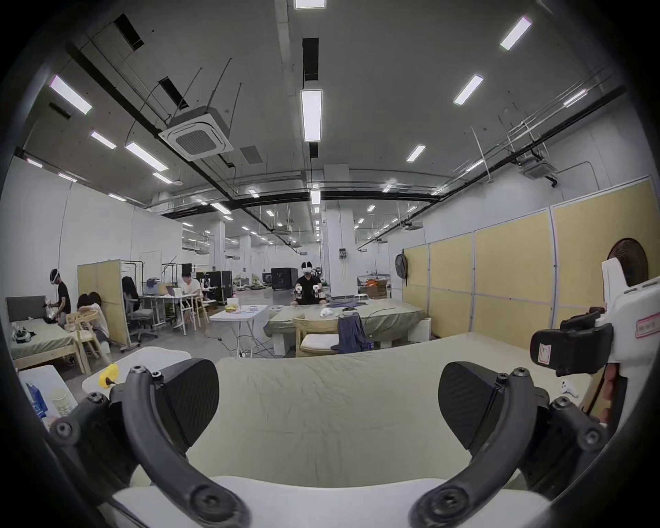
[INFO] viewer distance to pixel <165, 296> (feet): 9.4
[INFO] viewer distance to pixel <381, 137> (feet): 17.8
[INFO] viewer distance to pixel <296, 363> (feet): 3.7
